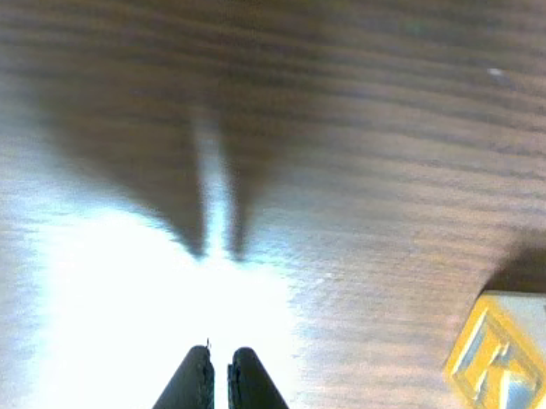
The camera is 9.0 cm above the table.
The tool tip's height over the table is 2.2 cm.
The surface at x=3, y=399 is 0.0 cm above the table.
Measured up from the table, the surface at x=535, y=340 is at 1.9 cm.
